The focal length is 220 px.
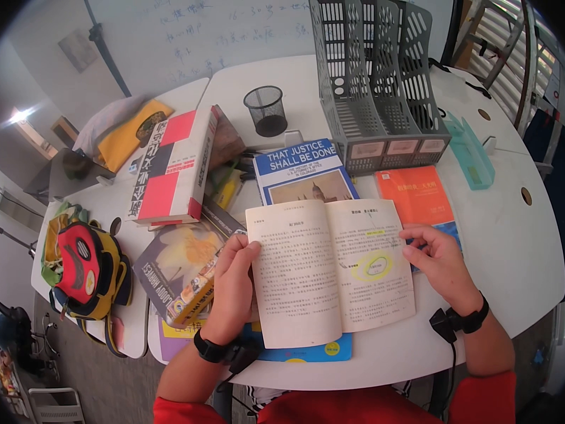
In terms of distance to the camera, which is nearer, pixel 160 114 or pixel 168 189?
pixel 168 189

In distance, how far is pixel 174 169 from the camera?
379mm

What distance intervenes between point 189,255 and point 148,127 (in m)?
0.415

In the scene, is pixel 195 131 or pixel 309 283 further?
pixel 195 131

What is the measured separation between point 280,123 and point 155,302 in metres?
0.477

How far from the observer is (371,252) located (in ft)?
1.024

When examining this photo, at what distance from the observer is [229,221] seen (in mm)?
358

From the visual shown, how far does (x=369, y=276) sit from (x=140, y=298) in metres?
0.470

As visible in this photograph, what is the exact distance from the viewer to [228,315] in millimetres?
247

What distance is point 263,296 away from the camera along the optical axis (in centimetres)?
28.1

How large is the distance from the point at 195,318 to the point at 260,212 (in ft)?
0.750

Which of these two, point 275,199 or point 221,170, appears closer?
point 275,199

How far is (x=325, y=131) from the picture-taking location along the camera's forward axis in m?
0.489

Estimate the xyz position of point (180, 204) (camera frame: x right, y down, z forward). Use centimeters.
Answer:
(-17.2, -1.3, 33.7)

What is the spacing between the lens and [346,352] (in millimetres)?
278

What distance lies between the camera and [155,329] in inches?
13.71

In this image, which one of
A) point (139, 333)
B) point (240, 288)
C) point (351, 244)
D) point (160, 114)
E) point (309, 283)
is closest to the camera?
point (240, 288)

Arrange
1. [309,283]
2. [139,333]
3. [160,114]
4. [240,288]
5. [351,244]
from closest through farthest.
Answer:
[240,288] < [309,283] < [351,244] < [139,333] < [160,114]

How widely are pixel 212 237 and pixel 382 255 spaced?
0.280 meters

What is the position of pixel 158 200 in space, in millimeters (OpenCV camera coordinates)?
(-227, -23, 352)

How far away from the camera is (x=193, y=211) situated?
1.109 feet

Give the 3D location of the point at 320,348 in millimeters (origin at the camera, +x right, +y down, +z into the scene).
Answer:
(62, 215, 291)

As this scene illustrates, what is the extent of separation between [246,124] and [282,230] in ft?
1.170
